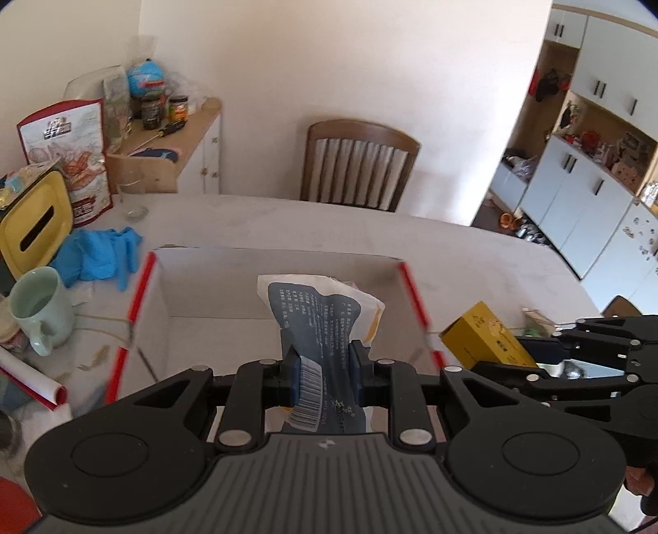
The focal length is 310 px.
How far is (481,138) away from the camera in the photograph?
1186 mm

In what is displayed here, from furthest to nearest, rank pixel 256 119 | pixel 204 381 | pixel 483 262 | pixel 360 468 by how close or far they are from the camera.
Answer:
pixel 256 119 > pixel 483 262 > pixel 204 381 > pixel 360 468

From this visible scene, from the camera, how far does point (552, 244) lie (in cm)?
212.8

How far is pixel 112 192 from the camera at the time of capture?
512 millimetres

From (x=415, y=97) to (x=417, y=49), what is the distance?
0.671ft

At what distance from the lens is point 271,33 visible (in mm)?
808

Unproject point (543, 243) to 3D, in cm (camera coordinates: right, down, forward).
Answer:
(191.5, -26.1, 221.5)

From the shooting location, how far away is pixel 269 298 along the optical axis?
5.91 inches

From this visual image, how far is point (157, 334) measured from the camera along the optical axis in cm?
28.8

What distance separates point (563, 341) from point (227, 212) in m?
0.53

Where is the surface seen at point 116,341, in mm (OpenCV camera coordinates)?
(-255, 84, 305)

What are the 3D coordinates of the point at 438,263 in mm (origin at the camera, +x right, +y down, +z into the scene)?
(204, -17, 533)

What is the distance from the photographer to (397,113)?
3.560 ft

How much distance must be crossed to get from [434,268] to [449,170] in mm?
983

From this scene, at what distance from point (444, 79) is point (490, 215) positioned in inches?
75.12

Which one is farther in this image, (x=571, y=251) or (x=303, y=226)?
(x=571, y=251)

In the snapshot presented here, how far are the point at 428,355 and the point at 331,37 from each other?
1074 millimetres

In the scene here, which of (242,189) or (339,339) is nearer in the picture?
(339,339)

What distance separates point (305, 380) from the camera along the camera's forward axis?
13.0 centimetres

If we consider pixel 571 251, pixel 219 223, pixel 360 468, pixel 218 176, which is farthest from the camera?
pixel 571 251

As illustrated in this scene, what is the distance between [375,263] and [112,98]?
765 millimetres

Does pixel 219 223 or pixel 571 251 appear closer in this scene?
pixel 219 223

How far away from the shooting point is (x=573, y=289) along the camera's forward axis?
581mm
